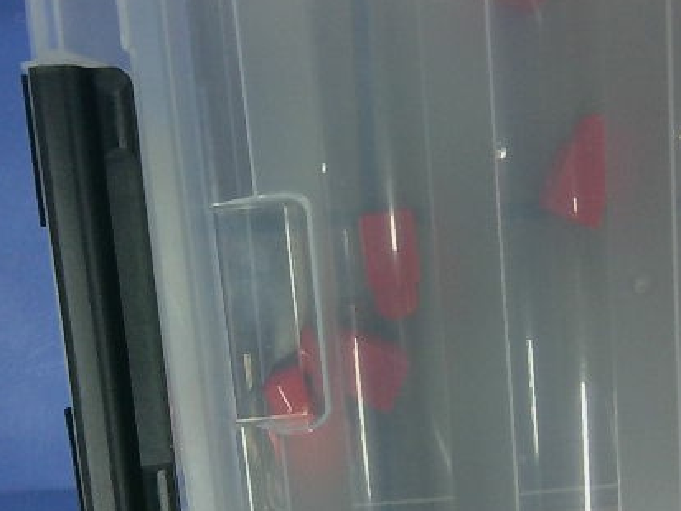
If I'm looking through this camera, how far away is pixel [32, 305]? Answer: 436 mm from the camera.
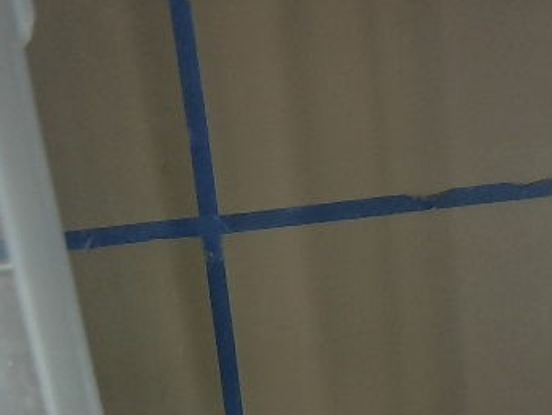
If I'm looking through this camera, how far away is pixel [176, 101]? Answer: 369 mm from the camera.
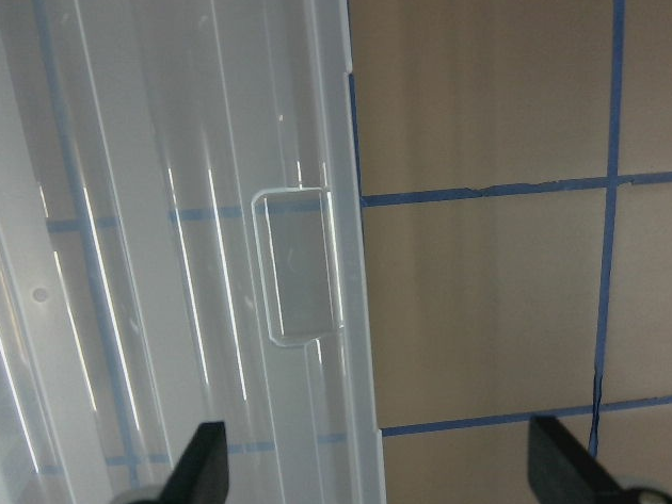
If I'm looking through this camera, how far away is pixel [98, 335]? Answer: 456 mm from the camera.
